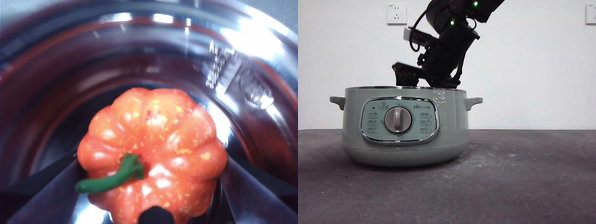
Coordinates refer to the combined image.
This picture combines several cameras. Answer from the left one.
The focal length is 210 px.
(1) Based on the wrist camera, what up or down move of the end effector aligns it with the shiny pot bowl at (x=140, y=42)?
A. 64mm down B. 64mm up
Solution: B
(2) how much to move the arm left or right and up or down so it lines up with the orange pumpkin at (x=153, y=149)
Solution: 1mm to the right; 17mm up.
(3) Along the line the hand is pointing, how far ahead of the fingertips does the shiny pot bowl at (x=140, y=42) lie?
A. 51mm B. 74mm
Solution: A
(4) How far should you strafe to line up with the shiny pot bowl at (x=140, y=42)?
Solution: 9mm to the left.
